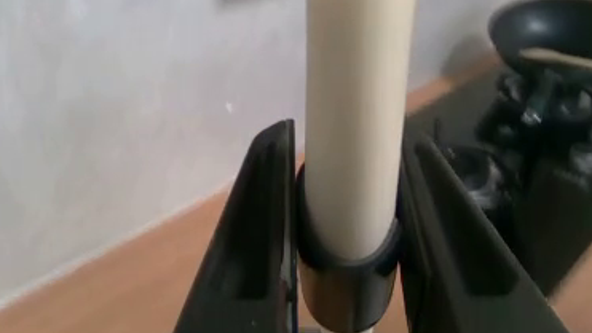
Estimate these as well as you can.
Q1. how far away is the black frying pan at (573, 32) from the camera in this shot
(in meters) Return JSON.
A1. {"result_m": 1.038}

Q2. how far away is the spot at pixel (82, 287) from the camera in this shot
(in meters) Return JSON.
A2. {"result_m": 0.666}

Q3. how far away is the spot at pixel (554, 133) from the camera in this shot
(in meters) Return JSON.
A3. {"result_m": 0.880}

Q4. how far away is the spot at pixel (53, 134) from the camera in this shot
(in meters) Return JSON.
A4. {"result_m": 0.623}

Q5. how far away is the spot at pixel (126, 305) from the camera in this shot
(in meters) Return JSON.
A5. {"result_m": 0.640}

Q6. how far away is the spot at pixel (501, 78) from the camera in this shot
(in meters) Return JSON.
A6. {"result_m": 1.044}

